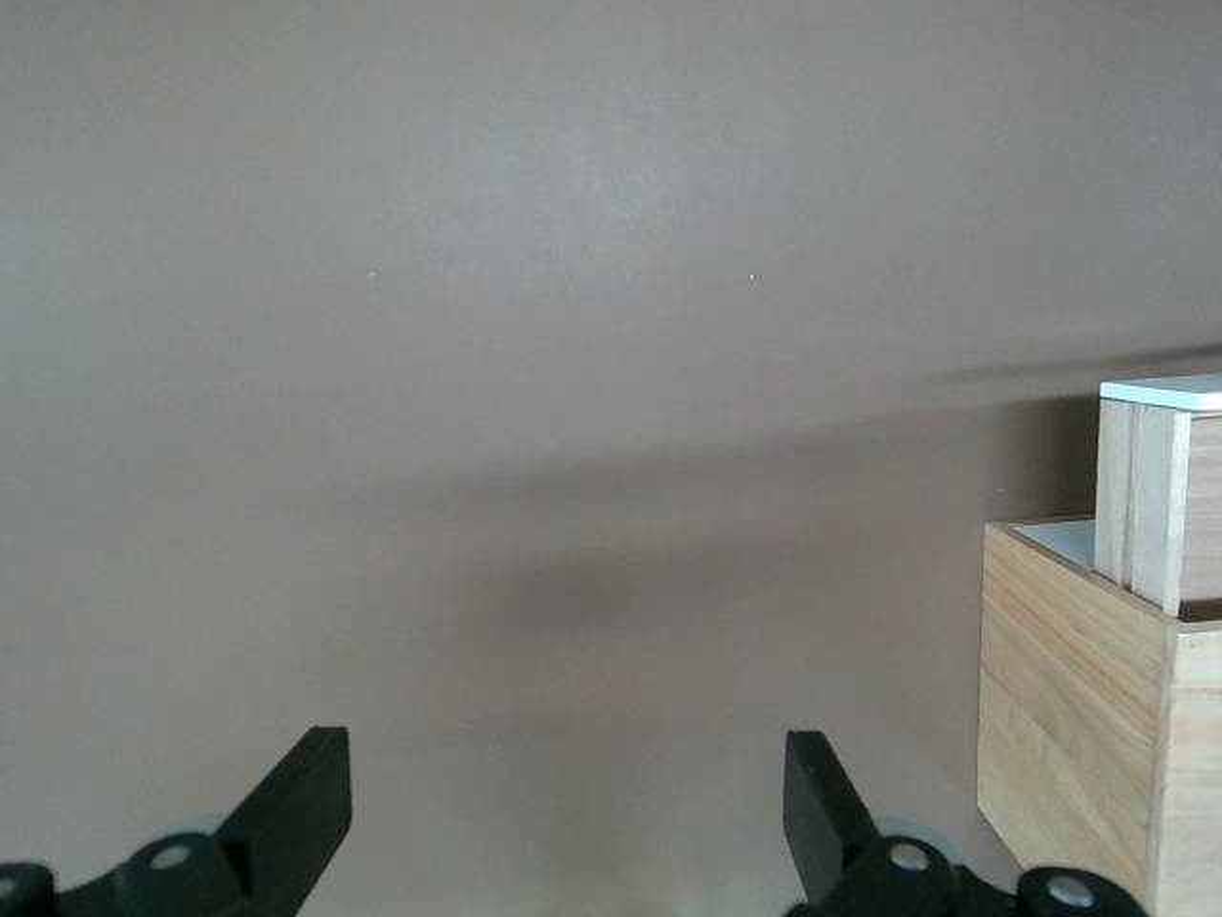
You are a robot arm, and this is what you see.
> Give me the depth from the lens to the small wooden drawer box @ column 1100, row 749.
45.5cm.
